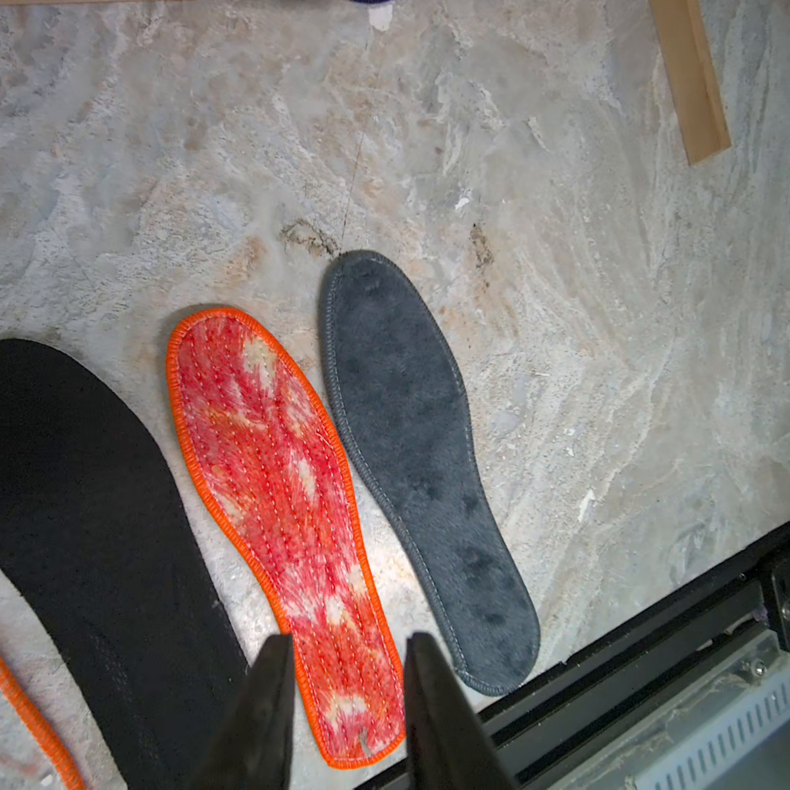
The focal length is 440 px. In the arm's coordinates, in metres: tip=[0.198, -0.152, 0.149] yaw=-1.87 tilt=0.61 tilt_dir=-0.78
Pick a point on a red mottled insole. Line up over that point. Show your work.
Red mottled insole: pixel (283, 492)
Going straight down, the gripper lands at: (262, 526)
Gap right in the picture ≈ 0.010 m
Gap up in the picture ≈ 0.016 m
Picture right, in the arm's axes = (cos(yaw), sin(yaw)) = (cos(-1.87), sin(-1.87)) = (-0.295, -0.956)
Picture up, in the arm's axes = (-sin(yaw), cos(yaw)) = (0.956, -0.295)
Move = gap right × picture right + gap up × picture up = 0.010 × (-0.295, -0.956) + 0.016 × (0.956, -0.295) = (0.012, -0.014) m
New position = tip + move = (0.198, -0.152) + (0.012, -0.014) = (0.210, -0.166) m
Length of the move = √(0.012² + (-0.014)²) = 0.018 m
Lined up before moving (within 0.02 m)? 0.018 < 0.02, so yes
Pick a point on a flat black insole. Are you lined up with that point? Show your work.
Flat black insole: pixel (79, 511)
Going straight down, the gripper lands at: (262, 526)
Gap right in the picture ≈ -0.083 m
Gap up in the picture ≈ 0.011 m
Picture right, in the arm's axes = (cos(yaw), sin(yaw)) = (cos(-1.87), sin(-1.87)) = (-0.295, -0.956)
Picture up, in the arm's axes = (-sin(yaw), cos(yaw)) = (0.956, -0.295)
Move = gap right × picture right + gap up × picture up = -0.083 × (-0.295, -0.956) + 0.011 × (0.956, -0.295) = (0.035, 0.076) m
New position = tip + move = (0.198, -0.152) + (0.035, 0.076) = (0.233, -0.076) m
Length of the move = √(0.035² + 0.076²) = 0.084 m
Lined up (within 0.02 m)? 0.084 ≥ 0.02, so no
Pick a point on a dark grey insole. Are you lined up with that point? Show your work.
Dark grey insole: pixel (411, 446)
Going straight down, the gripper lands at: (262, 526)
Gap right in the picture ≈ 0.084 m
Gap up in the picture ≈ 0.037 m
Picture right, in the arm's axes = (cos(yaw), sin(yaw)) = (cos(-1.87), sin(-1.87)) = (-0.295, -0.956)
Picture up, in the arm's axes = (-sin(yaw), cos(yaw)) = (0.956, -0.295)
Move = gap right × picture right + gap up × picture up = 0.084 × (-0.295, -0.956) + 0.037 × (0.956, -0.295) = (0.011, -0.091) m
New position = tip + move = (0.198, -0.152) + (0.011, -0.091) = (0.209, -0.243) m
Length of the move = √(0.011² + (-0.091)²) = 0.092 m
Lined up (within 0.02 m)? 0.092 ≥ 0.02, so no
